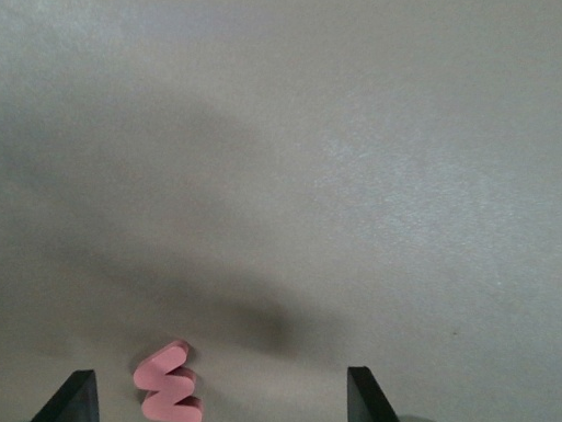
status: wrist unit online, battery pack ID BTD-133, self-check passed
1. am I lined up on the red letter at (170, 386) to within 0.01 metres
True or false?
false
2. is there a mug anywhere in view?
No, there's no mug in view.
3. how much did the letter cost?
Can't tell from a photo.
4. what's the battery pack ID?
The battery pack ID is BTD-133.
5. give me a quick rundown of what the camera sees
A mostly bare greyish surface with a soft shadow across the left and a faint sheen on the right. A pink letter-shaped piece sits near the bottom left, between two dark gripper tips at the bottom edge.
